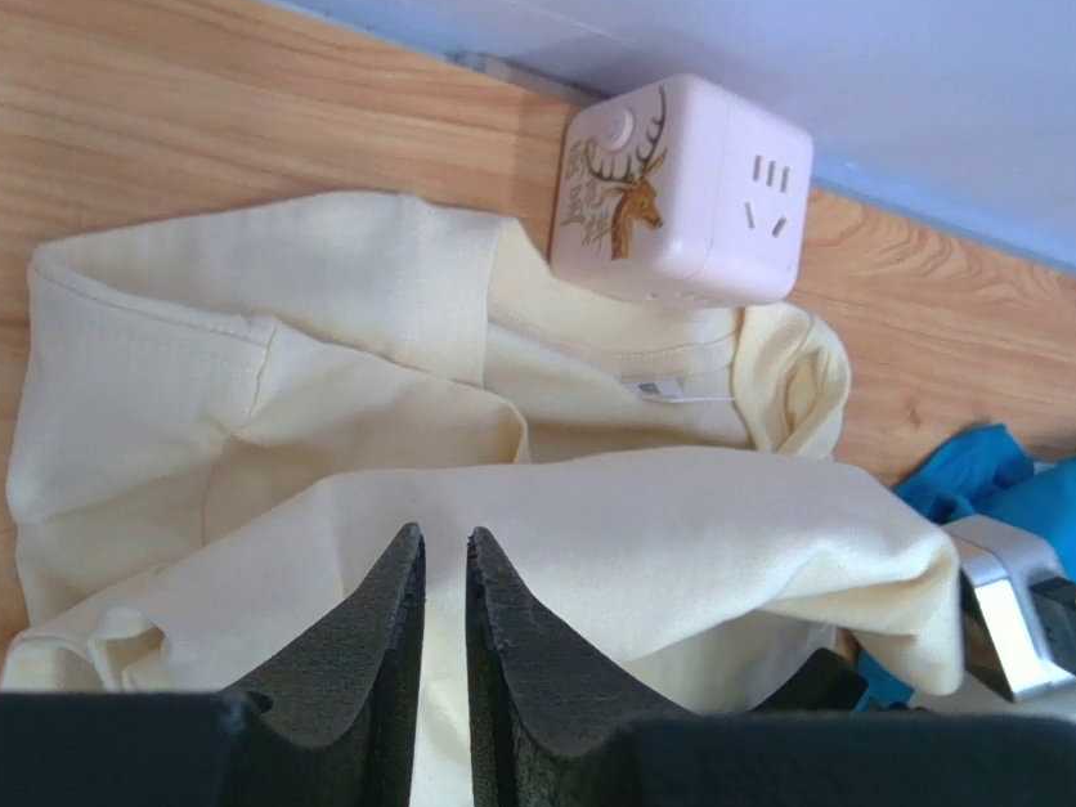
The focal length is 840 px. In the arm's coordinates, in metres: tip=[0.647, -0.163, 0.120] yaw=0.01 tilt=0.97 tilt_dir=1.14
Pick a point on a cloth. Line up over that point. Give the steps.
Cloth: at (324, 373)
Going straight down, the gripper lands at: (273, 504)
Offset right in the picture ≈ 0.014 m
Offset up in the picture ≈ 0.035 m
Picture right, in the arm's axes = (cos(yaw), sin(yaw)) = (cos(0.01), sin(0.01)) = (1.000, 0.010)
Picture up, in the arm's axes = (-sin(yaw), cos(yaw)) = (-0.010, 1.000)
Move = offset right * picture right + offset up * picture up = 0.014 * (1.000, 0.010) + 0.035 * (-0.010, 1.000) = (0.014, 0.035) m
New position = tip + move = (0.647, -0.163) + (0.014, 0.035) = (0.661, -0.128) m
Distance to move = sqrt(0.014^2 + 0.035^2) = 0.038 m
Lined up before the move (within 0.02 m)? 0.038 >= 0.02, so no
